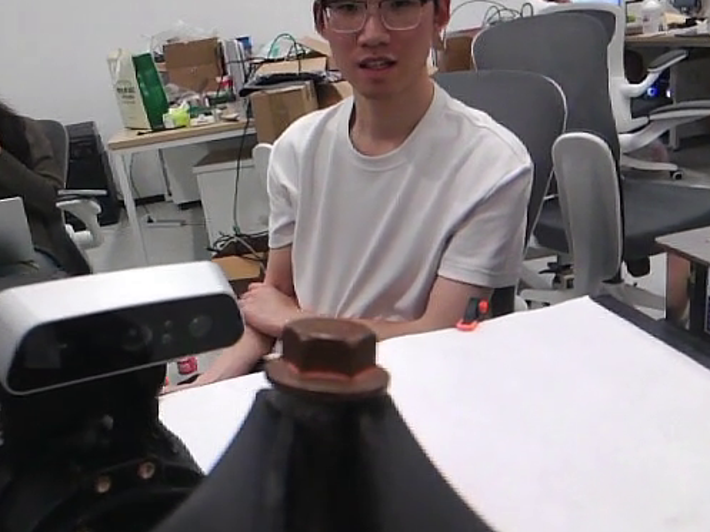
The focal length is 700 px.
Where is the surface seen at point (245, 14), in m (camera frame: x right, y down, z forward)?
(-0.579, -1.322, 3.644)

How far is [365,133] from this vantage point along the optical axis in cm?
88.2

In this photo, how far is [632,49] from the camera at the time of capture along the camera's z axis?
123.64 inches

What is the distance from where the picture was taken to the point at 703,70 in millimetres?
2920

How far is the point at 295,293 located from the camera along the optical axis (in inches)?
39.53

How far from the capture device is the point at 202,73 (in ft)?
11.747

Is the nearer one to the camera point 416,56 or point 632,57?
point 416,56

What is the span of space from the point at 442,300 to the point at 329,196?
20.8 centimetres

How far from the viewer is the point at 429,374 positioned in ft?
2.066

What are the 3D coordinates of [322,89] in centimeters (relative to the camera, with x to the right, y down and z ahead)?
(-11.0, -59.1, 232.0)

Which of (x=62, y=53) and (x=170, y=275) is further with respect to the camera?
(x=62, y=53)

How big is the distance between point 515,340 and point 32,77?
141.80 inches

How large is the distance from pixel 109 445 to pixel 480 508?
0.317 m

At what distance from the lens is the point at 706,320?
65.3 centimetres

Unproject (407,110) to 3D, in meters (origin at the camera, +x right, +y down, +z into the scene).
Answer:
(0.064, -0.189, 0.848)

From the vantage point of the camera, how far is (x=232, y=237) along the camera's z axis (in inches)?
97.11

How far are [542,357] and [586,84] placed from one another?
156.3cm

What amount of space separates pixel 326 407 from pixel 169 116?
9.794ft

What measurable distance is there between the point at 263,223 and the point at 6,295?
8.526 feet

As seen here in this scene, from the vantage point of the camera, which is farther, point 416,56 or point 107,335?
point 416,56

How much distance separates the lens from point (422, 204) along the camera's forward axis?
0.847 meters

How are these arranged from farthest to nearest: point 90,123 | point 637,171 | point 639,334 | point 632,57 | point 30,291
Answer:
point 90,123 > point 632,57 > point 637,171 > point 639,334 > point 30,291

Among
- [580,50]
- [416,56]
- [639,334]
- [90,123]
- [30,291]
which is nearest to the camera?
[30,291]
